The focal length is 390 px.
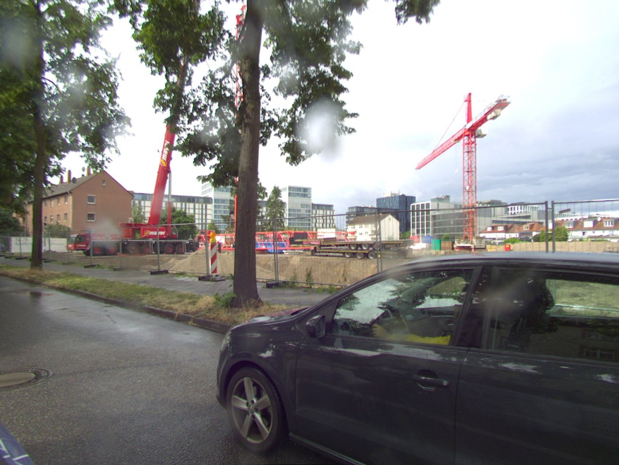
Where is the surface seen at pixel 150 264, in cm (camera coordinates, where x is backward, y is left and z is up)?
(-4129, 1743, -332)

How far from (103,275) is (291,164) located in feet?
35.6

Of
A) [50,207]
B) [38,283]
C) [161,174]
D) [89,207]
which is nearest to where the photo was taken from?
[38,283]

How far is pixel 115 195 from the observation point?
63.2 metres

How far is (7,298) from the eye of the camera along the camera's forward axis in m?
10.1

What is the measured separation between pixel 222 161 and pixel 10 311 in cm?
562

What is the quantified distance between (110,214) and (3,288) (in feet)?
181

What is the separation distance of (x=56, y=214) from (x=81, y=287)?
62.3 m

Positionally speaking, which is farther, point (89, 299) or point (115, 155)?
point (115, 155)

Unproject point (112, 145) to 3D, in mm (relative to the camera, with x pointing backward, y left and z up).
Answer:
(-17647, 9232, 3940)

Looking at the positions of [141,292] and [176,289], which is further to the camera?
[176,289]

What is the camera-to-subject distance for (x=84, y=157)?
59.6 feet

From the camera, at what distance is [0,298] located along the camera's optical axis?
1005 centimetres

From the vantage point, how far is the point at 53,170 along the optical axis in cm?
2519

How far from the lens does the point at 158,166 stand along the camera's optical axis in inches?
1991

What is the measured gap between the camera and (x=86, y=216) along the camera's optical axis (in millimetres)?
59571

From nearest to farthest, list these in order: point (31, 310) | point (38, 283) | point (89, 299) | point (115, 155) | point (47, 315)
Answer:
point (47, 315) → point (31, 310) → point (89, 299) → point (38, 283) → point (115, 155)

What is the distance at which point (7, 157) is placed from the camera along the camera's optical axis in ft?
85.7

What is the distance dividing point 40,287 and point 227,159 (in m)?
8.73

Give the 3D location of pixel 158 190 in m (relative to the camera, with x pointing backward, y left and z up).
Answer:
(-50.49, 20.22, 5.41)

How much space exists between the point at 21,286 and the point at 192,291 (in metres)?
7.73

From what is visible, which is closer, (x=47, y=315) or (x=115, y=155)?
(x=47, y=315)

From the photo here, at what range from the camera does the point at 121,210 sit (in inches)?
2515
